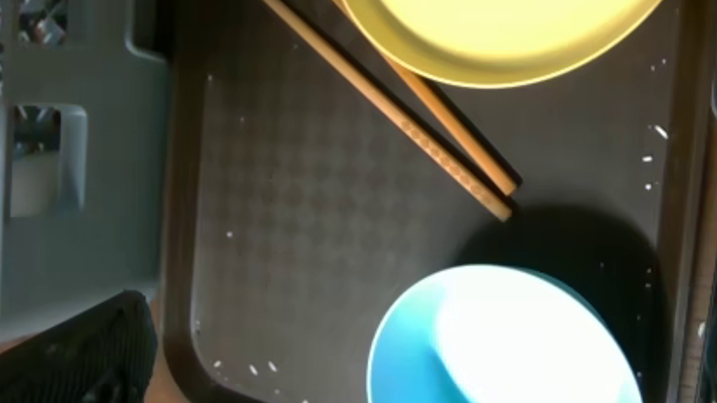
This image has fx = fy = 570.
Distance from the fingertips to the light-blue bowl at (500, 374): 0.204 m.
